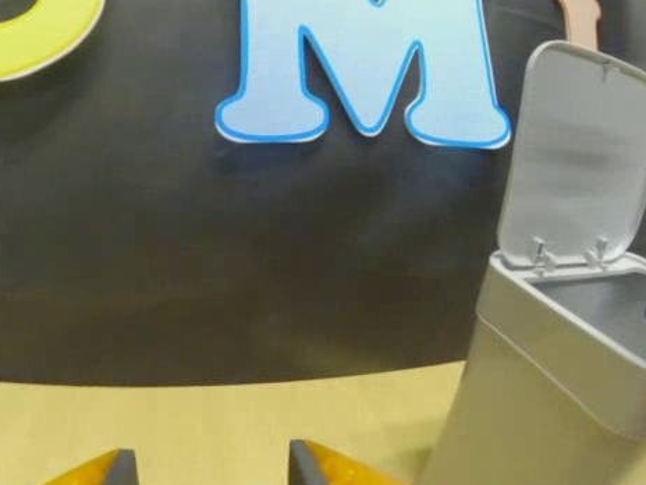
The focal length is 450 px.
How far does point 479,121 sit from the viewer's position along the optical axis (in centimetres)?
54.6

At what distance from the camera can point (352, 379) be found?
0.621 m

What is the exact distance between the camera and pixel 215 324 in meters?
0.533

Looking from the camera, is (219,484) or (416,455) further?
(416,455)

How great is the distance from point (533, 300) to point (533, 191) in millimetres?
107

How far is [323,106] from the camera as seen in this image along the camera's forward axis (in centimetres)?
48.9

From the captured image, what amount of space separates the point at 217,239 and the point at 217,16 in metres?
0.296

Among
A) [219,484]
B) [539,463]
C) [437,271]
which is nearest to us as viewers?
[539,463]

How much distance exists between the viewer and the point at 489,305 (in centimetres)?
33.7

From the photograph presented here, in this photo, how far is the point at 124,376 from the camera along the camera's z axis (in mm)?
524

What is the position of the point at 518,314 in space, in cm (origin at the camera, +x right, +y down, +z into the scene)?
(14.7, 5.6, 30.2)

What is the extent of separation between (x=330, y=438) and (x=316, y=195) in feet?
1.082

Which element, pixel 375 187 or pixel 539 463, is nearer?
pixel 539 463

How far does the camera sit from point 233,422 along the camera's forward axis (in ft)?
1.648

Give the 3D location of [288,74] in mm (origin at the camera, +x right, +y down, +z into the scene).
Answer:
(-29, -214, 471)

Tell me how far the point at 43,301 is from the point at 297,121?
396 mm

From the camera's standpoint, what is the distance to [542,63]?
296mm

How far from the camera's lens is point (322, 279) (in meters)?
0.551

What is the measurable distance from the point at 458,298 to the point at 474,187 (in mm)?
176

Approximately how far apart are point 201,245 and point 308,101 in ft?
0.743

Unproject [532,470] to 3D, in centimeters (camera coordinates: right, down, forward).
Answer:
(16.3, 17.4, 25.4)

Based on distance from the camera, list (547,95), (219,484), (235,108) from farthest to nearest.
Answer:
1. (235,108)
2. (219,484)
3. (547,95)
